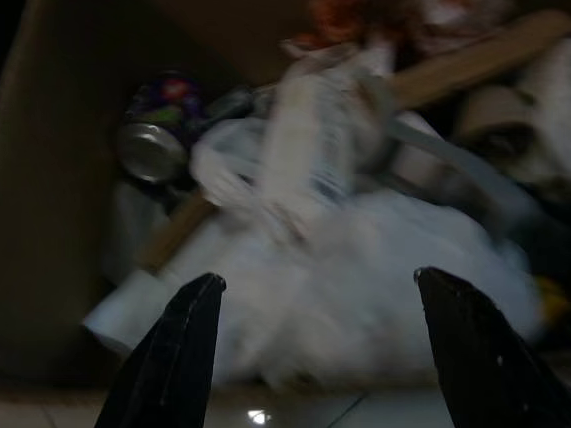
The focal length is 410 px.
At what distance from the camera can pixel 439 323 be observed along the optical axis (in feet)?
0.31

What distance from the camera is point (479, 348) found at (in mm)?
77

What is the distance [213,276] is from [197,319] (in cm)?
1.6

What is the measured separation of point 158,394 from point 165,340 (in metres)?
0.01

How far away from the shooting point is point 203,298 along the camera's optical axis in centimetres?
9.4

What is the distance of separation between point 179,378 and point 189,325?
0.042ft

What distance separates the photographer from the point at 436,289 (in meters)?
0.10

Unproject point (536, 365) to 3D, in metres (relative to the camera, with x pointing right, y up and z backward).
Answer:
(0.044, -0.026, -0.071)

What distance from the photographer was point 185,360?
3.02 inches

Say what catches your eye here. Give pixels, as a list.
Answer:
- purple can (162,122)

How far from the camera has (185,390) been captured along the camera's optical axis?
75mm

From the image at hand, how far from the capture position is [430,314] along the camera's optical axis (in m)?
0.10

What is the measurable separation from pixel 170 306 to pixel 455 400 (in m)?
0.07

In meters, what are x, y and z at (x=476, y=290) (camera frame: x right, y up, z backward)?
(0.045, -0.018, -0.096)

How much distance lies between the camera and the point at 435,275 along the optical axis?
10.7cm
